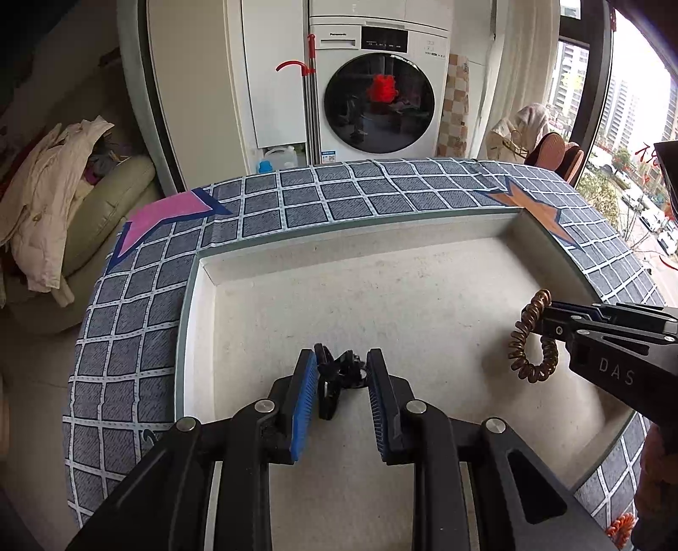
Operator: Which would the camera see as farther away: the point at (x=422, y=292) or the point at (x=145, y=136)?
Robot: the point at (x=145, y=136)
Operator: Give the depth of the point at (x=310, y=345) relative to the camera.
Robot: 15.8 centimetres
Operator: Let me know the depth of the point at (x=440, y=282).
Robot: 18.8 centimetres
Operator: Distance from camera: which is greater, the point at (x=347, y=480) or the point at (x=484, y=334)?
Robot: the point at (x=484, y=334)
Operator: Is the point at (x=532, y=151) at less than 43 centimetres from the camera?
Robot: no
